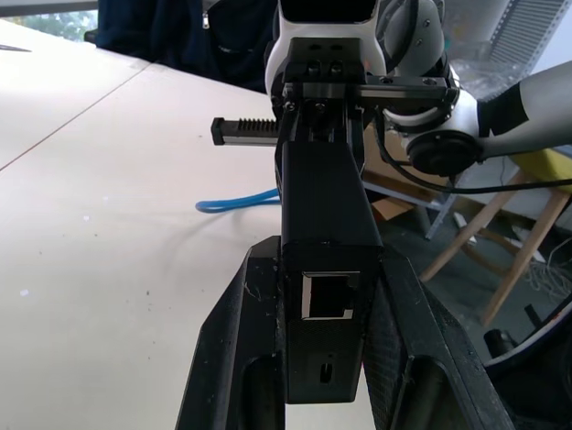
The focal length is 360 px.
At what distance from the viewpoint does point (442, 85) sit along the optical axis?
158 mm

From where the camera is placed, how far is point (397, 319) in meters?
0.06

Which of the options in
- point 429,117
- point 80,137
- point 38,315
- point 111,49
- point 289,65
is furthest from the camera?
point 111,49

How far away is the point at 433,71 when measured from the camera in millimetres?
277

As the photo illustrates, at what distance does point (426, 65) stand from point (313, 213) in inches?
9.33

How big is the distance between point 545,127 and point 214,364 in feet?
1.13

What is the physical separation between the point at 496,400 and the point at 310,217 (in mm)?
47

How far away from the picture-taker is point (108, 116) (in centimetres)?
47.1

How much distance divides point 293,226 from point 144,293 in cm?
22.2

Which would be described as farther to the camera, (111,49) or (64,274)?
(111,49)

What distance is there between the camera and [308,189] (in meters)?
0.09

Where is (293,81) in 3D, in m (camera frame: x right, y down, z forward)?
(0.003, -0.052, 0.142)

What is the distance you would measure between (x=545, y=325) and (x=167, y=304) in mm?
315

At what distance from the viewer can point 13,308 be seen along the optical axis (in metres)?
0.23

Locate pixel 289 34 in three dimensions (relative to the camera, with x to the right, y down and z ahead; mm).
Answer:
(2, -77, 155)

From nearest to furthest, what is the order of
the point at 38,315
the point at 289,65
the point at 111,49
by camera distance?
the point at 289,65
the point at 38,315
the point at 111,49

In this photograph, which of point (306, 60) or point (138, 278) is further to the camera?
point (138, 278)

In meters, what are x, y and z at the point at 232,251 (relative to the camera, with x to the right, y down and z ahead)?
(-0.047, 0.033, 0.324)

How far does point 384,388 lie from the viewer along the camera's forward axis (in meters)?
0.07

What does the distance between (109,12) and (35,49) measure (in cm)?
22.6

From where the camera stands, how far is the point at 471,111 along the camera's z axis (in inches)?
12.49

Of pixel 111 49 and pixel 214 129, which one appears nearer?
pixel 214 129

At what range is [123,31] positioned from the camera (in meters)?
0.75
